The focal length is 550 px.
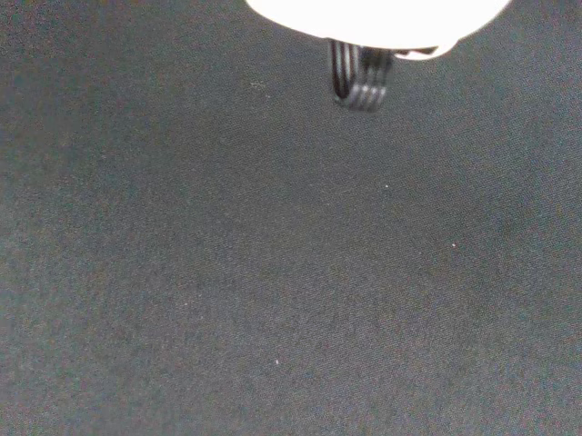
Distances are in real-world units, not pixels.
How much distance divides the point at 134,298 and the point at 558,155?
0.181 m

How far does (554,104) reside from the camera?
0.225 m

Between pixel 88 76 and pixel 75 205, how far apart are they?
0.052 meters

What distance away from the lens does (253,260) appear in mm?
226

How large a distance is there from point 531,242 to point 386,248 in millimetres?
59

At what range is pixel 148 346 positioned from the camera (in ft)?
0.744

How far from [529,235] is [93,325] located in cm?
18.1

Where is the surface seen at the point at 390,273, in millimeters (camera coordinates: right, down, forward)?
(40, 23, 227)

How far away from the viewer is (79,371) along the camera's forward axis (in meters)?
0.227

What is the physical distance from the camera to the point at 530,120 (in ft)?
0.739

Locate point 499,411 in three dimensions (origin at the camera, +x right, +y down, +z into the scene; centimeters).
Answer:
(8.5, 8.0, 23.1)

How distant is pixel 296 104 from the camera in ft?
0.732

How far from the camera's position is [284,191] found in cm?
22.5

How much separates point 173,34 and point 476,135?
128 mm

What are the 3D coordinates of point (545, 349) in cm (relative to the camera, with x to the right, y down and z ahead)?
(10.3, 5.4, 23.0)

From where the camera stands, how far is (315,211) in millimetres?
225

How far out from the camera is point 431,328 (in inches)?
9.00
